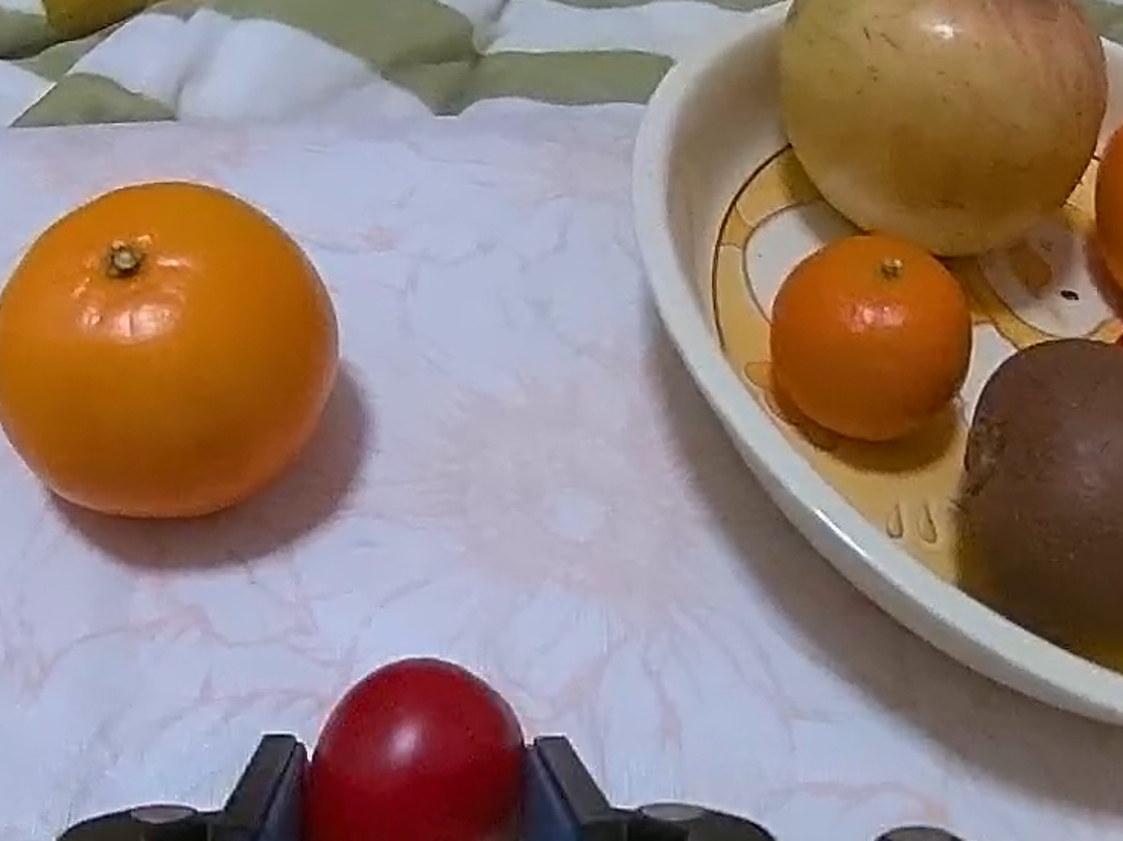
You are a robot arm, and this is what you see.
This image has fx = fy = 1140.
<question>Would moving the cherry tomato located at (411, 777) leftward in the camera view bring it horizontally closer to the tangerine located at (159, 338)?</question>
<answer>Yes.</answer>
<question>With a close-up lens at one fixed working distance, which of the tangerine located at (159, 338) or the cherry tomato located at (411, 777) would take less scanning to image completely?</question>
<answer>The cherry tomato.</answer>
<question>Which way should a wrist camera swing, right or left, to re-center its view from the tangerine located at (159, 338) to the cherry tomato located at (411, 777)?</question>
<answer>Right.</answer>
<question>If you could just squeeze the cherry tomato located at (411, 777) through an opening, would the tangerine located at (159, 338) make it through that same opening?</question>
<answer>No.</answer>
